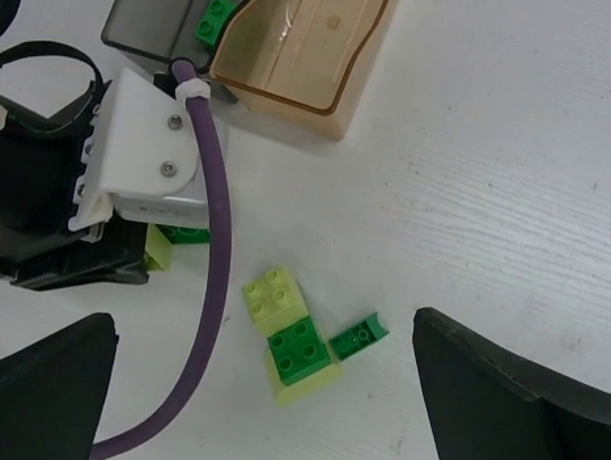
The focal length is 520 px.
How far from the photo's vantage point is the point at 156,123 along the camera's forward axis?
0.20 meters

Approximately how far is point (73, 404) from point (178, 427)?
0.847 feet

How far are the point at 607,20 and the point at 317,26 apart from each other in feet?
0.60

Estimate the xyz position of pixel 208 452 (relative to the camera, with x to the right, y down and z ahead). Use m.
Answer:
(-0.067, 0.153, 0.345)

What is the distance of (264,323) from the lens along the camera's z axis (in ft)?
1.02

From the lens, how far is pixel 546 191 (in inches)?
12.80

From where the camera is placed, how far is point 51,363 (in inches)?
4.13

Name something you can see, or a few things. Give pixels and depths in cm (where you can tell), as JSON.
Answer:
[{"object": "dark grey container", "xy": [155, 1], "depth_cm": 35.7}, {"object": "purple cable", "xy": [213, 237]}, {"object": "tan container", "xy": [312, 34], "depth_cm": 36.5}]

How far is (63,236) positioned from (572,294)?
286 millimetres

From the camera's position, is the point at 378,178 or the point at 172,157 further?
the point at 378,178

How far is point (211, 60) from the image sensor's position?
305 millimetres

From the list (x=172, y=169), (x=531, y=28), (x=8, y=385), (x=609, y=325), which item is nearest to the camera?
(x=8, y=385)

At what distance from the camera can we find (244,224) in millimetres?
360

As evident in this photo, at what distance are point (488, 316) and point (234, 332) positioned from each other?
16.5 centimetres

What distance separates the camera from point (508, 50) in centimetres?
34.0

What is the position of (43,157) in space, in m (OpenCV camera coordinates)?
(-0.119, -0.033, 0.229)

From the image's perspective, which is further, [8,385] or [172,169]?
[172,169]

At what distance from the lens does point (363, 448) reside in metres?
0.33
